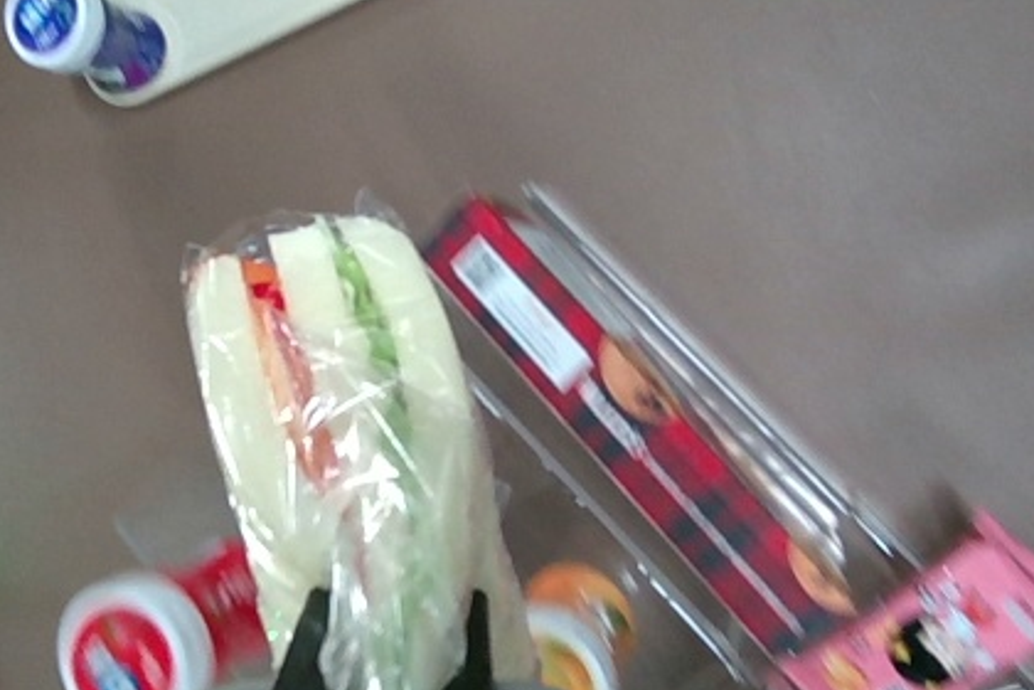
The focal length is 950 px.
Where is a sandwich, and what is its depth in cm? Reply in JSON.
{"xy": [333, 422], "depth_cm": 18.0}
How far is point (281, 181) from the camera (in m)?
0.58
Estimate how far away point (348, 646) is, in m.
0.15
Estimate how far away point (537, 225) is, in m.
0.53
